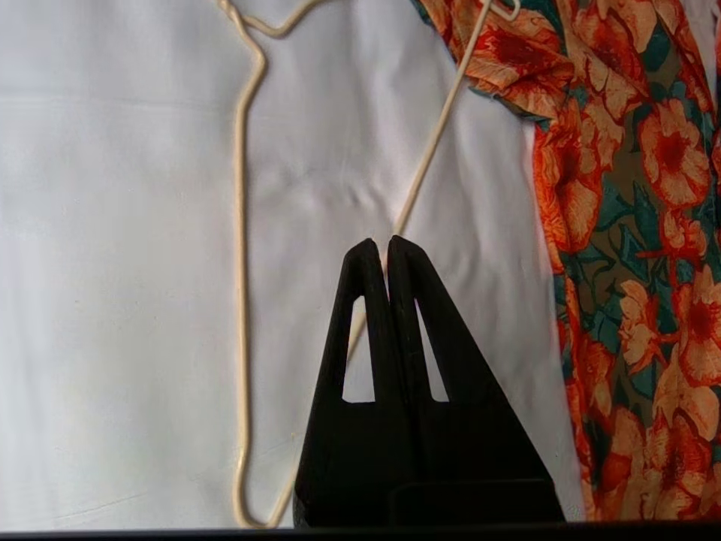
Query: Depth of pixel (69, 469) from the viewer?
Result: 17.9cm
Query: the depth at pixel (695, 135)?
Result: 45.5cm
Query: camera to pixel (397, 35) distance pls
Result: 29.0cm
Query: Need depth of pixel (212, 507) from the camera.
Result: 20.5cm
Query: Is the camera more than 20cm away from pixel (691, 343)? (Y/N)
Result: Y
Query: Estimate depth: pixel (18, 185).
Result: 17.9cm
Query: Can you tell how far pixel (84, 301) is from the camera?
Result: 18.7cm
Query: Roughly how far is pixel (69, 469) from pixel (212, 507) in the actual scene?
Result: 6.0cm
